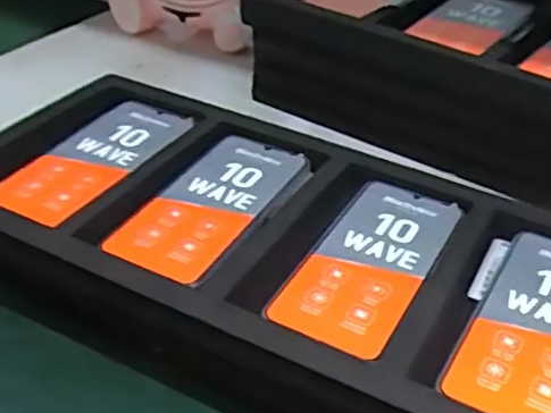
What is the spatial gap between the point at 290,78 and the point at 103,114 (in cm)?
19.0

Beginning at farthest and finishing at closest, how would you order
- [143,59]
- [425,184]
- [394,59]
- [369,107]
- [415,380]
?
[143,59] > [369,107] > [394,59] > [425,184] > [415,380]

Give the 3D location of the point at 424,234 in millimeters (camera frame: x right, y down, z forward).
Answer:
(106, 20, 504)

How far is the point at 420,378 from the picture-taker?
15.27 inches

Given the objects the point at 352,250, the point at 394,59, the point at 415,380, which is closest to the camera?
the point at 415,380

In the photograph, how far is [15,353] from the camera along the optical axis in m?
0.496

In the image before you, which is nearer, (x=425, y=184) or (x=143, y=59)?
(x=425, y=184)

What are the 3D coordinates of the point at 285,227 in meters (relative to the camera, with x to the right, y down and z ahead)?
(0.007, 0.015, 0.494)

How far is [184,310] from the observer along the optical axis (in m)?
0.421

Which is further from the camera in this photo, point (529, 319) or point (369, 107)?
point (369, 107)

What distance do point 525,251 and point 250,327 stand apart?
0.671ft

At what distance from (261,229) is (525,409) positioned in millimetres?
204

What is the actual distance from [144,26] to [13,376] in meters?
0.521

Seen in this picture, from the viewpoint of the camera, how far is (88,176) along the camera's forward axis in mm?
538

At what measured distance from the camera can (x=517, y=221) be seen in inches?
19.96

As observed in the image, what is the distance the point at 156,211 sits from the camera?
0.507 meters

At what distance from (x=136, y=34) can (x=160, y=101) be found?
29.3 cm

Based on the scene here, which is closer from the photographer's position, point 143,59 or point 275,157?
point 275,157

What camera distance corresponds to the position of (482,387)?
15.33 inches

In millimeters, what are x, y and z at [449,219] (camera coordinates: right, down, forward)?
(125, 9, 511)

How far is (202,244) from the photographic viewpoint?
1.581ft

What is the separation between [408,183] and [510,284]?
118mm

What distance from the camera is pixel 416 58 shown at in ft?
1.945
